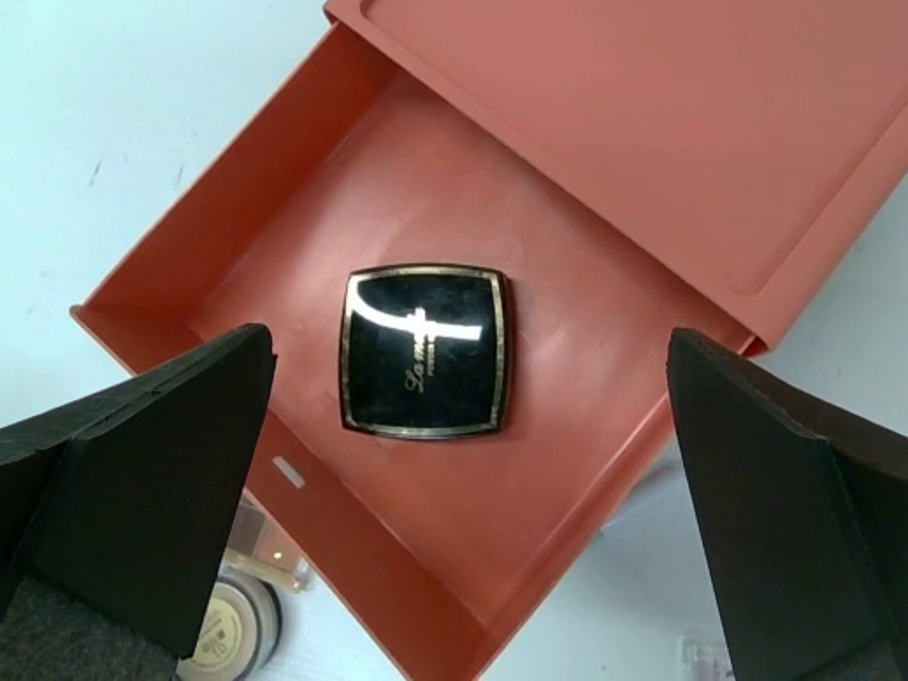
Query: How far must the arm move sideways so the gripper is aligned with the round compact seen at (241, 627) in mm?
Result: Left: 134mm.
Query: What is the Euclidean distance from the gripper fingertips to the black compact seen at (425, 329) in mm?
Result: 114mm.
Query: The coral drawer box seen at (636, 74): nearer than 70mm to the end effector's fingertips?
Result: No.
